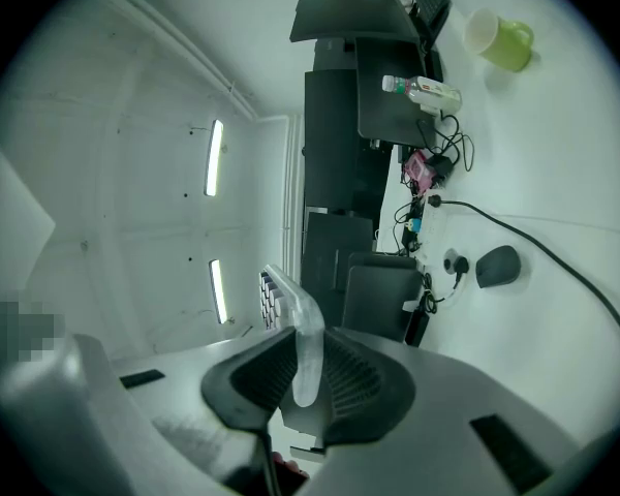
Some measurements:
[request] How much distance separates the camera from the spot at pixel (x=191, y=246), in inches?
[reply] 90.7
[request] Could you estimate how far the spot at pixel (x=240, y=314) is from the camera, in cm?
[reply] 354.9
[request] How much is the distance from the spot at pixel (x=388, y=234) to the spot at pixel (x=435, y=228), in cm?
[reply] 42.9
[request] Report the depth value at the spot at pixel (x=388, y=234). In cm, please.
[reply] 78.8
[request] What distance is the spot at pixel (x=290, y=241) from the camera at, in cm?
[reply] 317.0
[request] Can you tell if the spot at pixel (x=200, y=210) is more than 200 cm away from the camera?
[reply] yes
